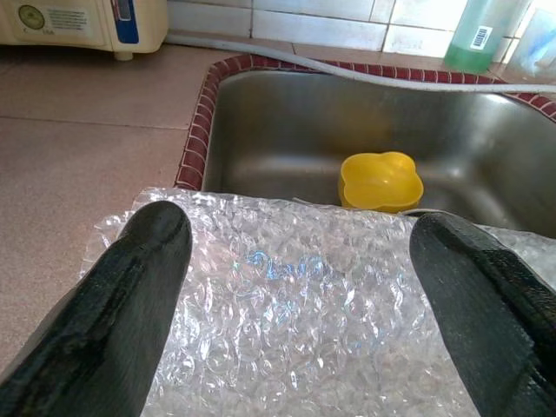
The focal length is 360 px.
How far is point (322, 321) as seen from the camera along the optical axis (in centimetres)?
13.0

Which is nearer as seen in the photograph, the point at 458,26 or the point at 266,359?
the point at 266,359

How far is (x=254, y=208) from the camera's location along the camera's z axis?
0.141 metres

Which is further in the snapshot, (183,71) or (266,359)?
(183,71)

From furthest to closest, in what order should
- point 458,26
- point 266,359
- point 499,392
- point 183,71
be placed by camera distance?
point 458,26
point 183,71
point 266,359
point 499,392

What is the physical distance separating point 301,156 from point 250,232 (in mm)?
362

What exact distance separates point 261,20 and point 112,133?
297 mm

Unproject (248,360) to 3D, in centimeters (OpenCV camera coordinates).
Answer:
(-1.0, 5.1, 12.0)

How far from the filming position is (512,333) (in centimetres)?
6.2

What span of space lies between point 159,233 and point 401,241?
4.12 inches

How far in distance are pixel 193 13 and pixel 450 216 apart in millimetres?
469

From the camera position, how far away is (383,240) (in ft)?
0.489

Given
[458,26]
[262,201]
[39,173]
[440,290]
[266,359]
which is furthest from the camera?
[458,26]

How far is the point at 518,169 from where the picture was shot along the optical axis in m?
0.447

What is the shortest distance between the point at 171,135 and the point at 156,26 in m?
0.144

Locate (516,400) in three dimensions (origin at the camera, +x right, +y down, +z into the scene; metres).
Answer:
(0.042, 0.034, 0.062)

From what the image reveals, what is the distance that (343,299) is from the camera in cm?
13.5

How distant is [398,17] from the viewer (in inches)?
18.90

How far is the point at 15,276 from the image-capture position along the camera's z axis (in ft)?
0.548

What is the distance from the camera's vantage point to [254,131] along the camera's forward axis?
0.449m

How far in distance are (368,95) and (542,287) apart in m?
0.417

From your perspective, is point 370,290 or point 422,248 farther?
point 370,290

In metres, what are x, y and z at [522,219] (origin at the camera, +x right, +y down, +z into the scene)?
(0.305, 0.012, 0.435)
